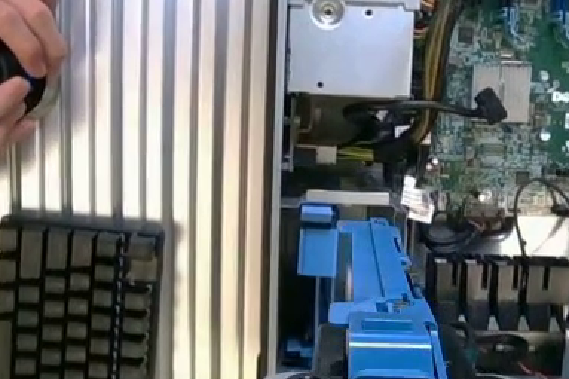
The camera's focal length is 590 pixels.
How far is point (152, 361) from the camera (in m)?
0.473
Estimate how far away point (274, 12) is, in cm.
29.6
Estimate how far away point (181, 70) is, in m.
0.460
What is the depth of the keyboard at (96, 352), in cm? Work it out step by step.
Real span: about 11.0 cm
Endpoints: (9, 347), (148, 355)
Span in the image = sqrt((148 - 9)^2 + (355 - 347)^2) = 139 px
Distance from the camera = focal length * real span / span in the image = 590 * 11.0 / 139 = 46.7 cm
